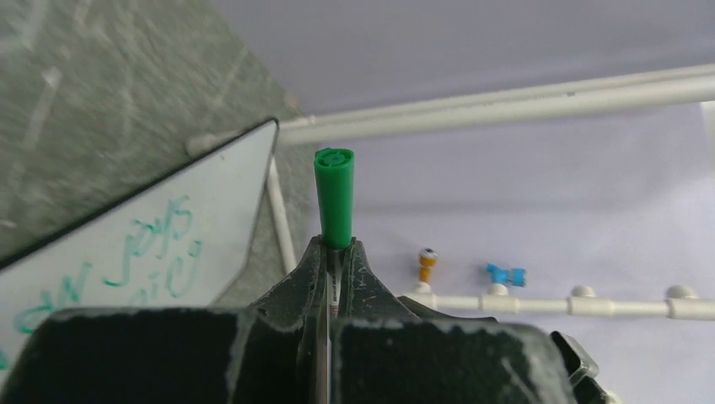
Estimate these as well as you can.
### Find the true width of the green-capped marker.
1.0 centimetres

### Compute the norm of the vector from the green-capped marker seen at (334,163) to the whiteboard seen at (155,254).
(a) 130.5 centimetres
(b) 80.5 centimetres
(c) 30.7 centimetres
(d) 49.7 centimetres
c

